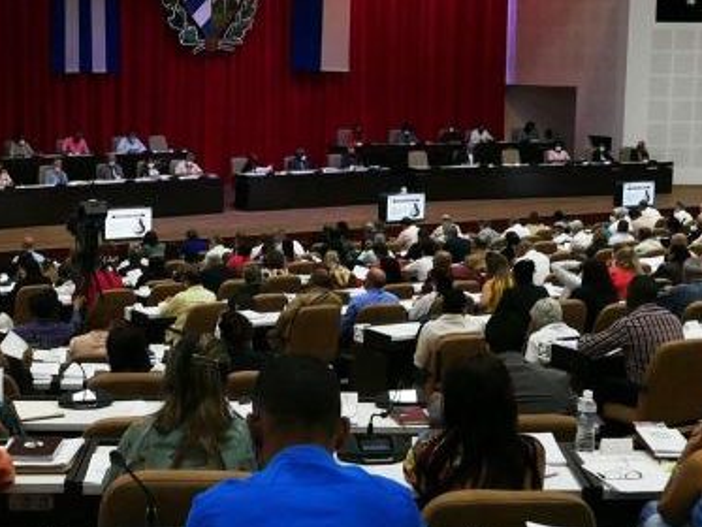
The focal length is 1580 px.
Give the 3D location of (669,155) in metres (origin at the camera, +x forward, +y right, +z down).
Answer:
(23.27, 4.47, -1.52)

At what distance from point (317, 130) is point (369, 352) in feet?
47.6

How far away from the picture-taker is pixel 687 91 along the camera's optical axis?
23261mm

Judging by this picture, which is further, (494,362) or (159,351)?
(159,351)

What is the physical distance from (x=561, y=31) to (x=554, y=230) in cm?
914

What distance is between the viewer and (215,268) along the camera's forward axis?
37.1 feet

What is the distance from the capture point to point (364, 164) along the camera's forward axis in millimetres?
20641

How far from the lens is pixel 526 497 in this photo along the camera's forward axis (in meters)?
3.52

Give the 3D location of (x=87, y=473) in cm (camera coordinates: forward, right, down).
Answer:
(437, -74, 59)

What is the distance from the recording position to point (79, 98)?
2079 centimetres

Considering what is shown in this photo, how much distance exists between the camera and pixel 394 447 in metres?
4.56

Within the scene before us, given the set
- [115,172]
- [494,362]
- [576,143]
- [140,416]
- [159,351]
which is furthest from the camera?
[576,143]

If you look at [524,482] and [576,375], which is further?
[576,375]

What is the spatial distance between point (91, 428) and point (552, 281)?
6.79 m

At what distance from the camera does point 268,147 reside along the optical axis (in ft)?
74.4

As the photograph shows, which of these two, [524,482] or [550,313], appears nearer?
[524,482]

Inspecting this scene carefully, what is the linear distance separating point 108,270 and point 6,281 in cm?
123

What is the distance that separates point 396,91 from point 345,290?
1302 centimetres

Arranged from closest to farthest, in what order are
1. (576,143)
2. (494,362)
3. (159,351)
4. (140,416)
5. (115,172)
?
1. (494,362)
2. (140,416)
3. (159,351)
4. (115,172)
5. (576,143)

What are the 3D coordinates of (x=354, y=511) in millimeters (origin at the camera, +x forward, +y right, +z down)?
(2599, 6, 405)

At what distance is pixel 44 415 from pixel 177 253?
1034 cm

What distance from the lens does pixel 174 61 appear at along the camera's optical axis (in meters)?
21.6

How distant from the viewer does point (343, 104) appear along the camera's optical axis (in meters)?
23.3
